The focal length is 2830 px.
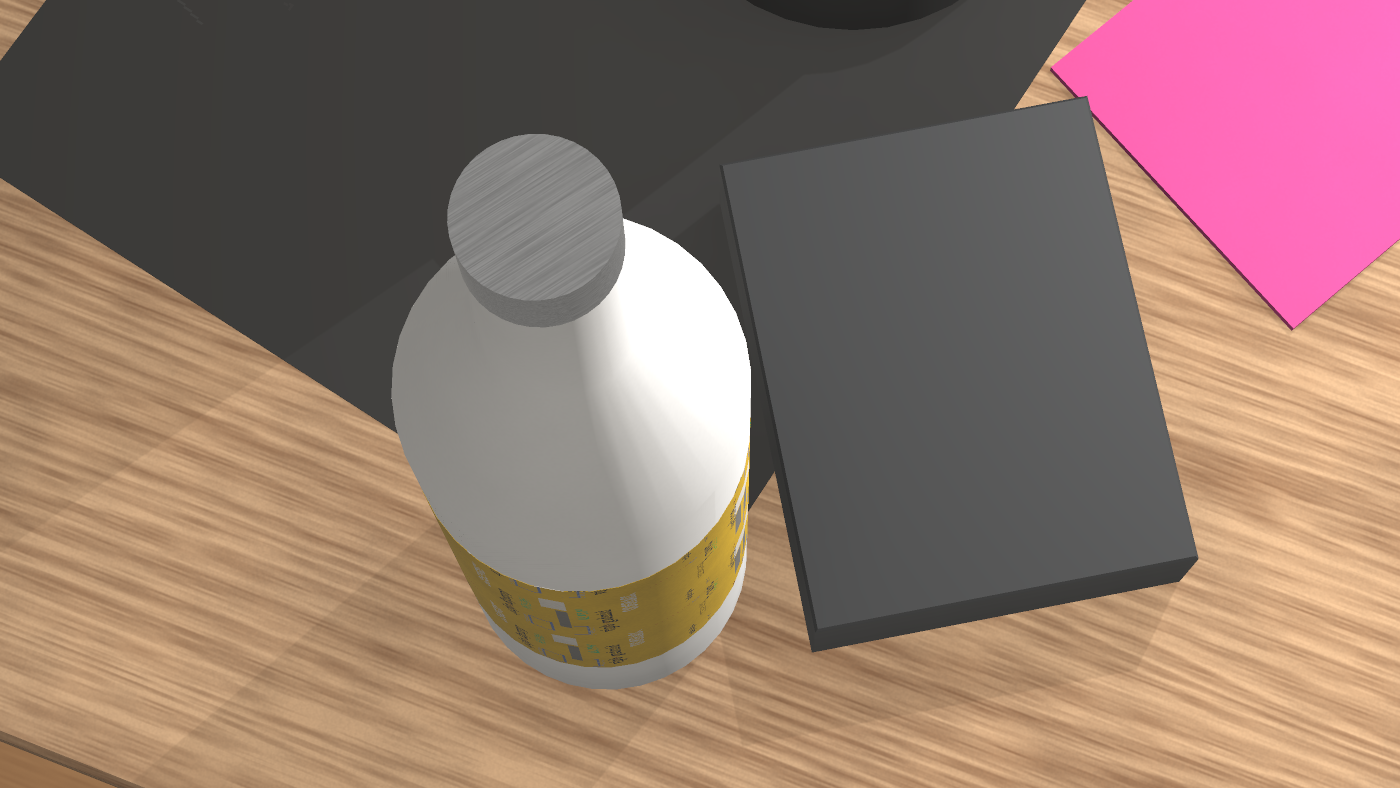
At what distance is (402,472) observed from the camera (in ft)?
2.568

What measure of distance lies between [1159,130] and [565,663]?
231 mm

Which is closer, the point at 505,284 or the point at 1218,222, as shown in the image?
the point at 505,284

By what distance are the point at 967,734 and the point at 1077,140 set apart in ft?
0.537

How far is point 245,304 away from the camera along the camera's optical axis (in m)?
0.794

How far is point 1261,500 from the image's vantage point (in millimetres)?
778

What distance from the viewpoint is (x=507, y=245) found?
19.01 inches

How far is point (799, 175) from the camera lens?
766 millimetres

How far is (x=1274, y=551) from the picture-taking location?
2.541 ft

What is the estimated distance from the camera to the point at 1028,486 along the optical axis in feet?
2.441

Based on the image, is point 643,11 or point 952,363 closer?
point 952,363

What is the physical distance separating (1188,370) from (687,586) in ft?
0.641

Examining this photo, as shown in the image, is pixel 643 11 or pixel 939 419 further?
pixel 643 11

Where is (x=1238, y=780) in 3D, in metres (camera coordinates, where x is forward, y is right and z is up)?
(0.759, 0.145, -0.104)

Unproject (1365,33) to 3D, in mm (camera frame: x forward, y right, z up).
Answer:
(808, 190, 103)

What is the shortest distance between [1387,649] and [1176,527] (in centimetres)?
7.6

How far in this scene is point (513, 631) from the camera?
713 mm
